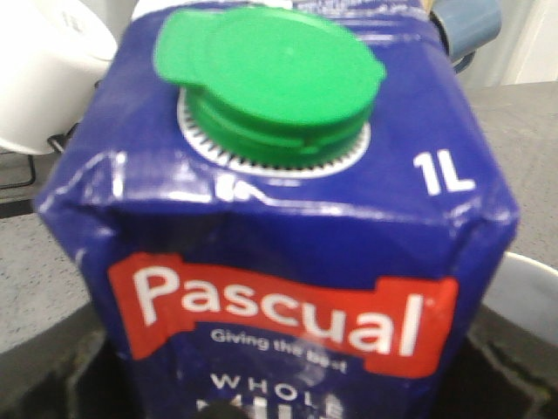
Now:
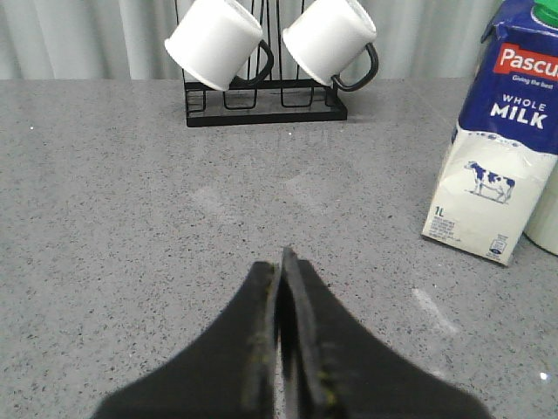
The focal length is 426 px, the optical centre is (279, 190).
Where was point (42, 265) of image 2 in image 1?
out of view
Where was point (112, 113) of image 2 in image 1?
out of view
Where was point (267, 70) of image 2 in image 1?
out of view
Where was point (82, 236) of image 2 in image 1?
out of view
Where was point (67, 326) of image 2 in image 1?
out of view
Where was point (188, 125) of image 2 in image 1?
out of view
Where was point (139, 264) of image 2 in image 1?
out of view
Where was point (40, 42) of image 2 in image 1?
out of view
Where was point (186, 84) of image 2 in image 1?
out of view
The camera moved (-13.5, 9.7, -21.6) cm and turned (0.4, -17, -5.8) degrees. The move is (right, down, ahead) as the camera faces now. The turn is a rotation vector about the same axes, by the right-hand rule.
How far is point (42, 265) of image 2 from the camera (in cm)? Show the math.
In image 1: out of view, so can't triangulate
Estimated depth: about 35.7 cm
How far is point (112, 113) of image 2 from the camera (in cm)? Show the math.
In image 1: out of view, so can't triangulate
Estimated depth: about 61.0 cm
